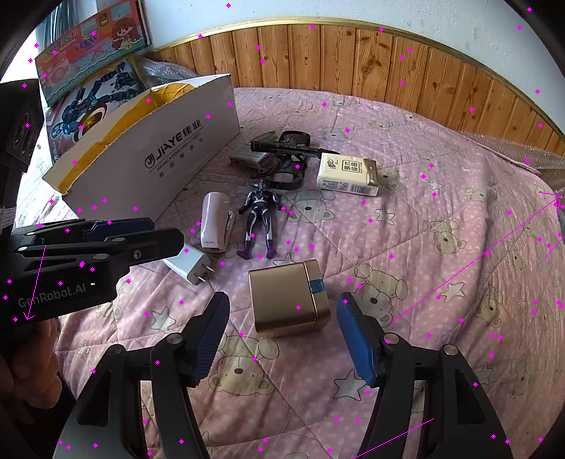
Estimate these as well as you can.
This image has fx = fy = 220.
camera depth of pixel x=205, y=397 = 13.8 centimeters
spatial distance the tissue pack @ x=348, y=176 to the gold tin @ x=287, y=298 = 16.9 centimeters
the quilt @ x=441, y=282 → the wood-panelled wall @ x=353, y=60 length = 54.7 centimeters
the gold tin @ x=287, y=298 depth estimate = 14.8 centimeters
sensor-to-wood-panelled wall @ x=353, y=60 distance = 39.3 centimeters
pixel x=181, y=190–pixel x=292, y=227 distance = 17.5 centimeters
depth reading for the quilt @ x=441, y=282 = 18.1 centimeters
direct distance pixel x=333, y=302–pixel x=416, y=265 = 10.1 centimeters
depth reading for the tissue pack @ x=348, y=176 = 24.4 centimeters
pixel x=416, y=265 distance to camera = 19.6 centimeters
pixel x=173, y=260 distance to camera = 19.7 centimeters
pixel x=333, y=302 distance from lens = 18.4 centimeters
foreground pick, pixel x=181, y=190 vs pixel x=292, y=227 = pixel x=292, y=227
